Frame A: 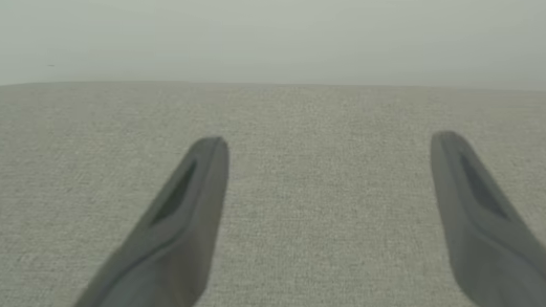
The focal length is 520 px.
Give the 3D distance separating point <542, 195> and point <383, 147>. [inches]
4.8 inches
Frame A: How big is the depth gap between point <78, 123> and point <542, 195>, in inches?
4.8 inches
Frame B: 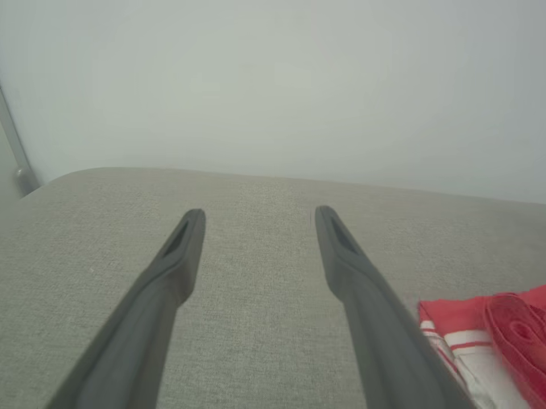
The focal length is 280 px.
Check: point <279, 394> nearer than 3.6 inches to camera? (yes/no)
no
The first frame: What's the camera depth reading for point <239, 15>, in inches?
26.0 inches
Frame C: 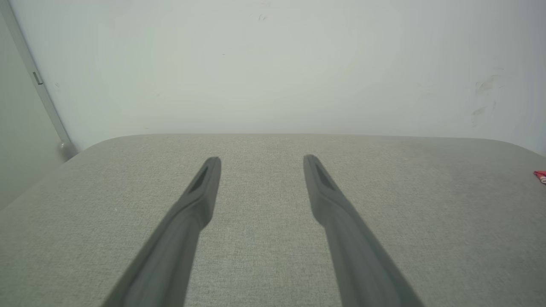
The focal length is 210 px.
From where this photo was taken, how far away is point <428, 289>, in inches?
7.8 inches
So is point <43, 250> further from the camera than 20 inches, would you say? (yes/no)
no
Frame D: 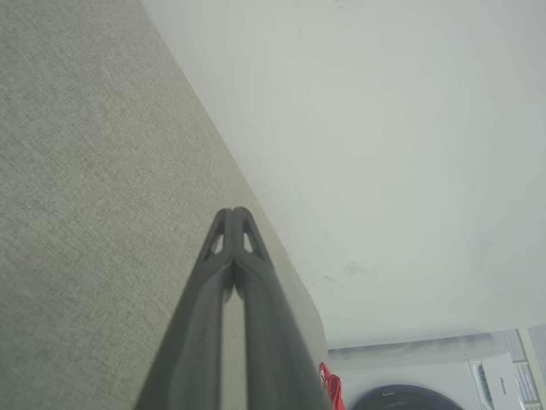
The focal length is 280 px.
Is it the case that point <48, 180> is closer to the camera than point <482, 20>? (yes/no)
yes
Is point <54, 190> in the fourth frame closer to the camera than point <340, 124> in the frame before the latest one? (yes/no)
yes
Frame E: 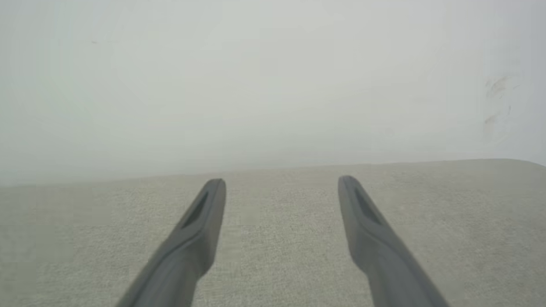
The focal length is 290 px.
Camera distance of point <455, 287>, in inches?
9.3 inches
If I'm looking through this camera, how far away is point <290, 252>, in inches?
10.7 inches
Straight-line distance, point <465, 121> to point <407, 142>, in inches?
6.6 inches
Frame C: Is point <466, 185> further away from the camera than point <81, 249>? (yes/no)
yes
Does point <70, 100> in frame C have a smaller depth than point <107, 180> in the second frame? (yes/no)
no
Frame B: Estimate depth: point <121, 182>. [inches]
17.3 inches
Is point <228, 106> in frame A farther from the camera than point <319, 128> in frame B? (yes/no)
no
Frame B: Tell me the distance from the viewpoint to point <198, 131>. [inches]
25.2 inches
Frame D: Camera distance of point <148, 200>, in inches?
8.8 inches
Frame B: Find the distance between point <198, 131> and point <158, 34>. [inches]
8.2 inches
